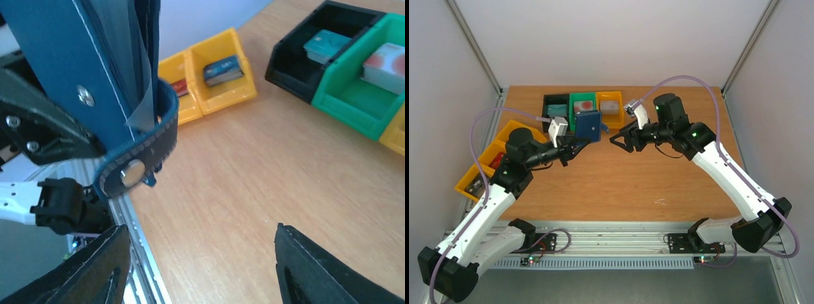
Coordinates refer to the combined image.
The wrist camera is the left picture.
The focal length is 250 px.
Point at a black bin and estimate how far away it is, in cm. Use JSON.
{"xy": [288, 66], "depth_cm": 51.6}
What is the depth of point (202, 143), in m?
0.533
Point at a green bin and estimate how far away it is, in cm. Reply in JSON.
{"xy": [345, 104], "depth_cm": 39.0}
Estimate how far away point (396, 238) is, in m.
0.318
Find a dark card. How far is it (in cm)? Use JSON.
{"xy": [222, 70], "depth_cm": 58.0}
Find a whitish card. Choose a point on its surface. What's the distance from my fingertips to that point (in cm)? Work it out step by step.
Where the fingertips would meet: pixel (202, 238), depth ≈ 9.5 cm
Whitish card: pixel (386, 65), depth ≈ 39.7 cm
Ahead = object depth − fingertip depth = 39.7 − 9.5 = 30.2 cm
Right of the fingertips ≈ 29.9 cm
Down from the fingertips ≈ -17.0 cm
Distance = √(ahead² + right² + down²) = √(30.2² + 29.9² + (-17.0)²) = 45.8 cm
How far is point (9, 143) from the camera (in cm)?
17.4
